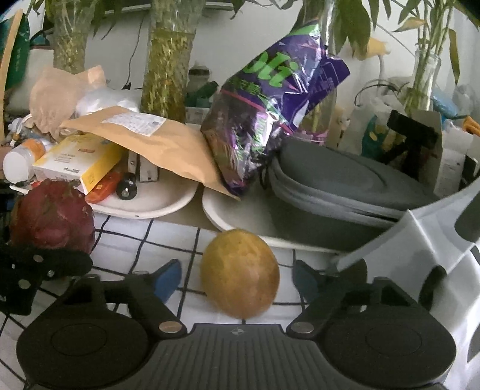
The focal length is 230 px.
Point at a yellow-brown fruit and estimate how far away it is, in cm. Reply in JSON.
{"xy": [239, 270], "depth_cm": 13.1}
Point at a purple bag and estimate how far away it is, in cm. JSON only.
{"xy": [260, 106], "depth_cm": 21.3}
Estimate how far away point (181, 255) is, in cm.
18.4
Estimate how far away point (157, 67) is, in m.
0.268
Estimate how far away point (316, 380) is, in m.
0.036
